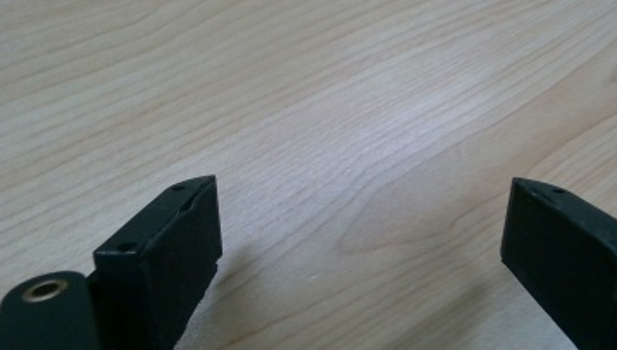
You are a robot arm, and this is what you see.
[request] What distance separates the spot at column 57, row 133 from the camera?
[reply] 13.1 cm
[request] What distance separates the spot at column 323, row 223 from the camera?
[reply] 11.4 cm
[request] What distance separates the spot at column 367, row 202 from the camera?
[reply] 11.6 cm
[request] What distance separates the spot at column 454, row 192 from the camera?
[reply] 11.7 cm
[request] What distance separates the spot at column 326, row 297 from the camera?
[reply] 10.3 cm
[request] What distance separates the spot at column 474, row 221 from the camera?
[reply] 11.3 cm
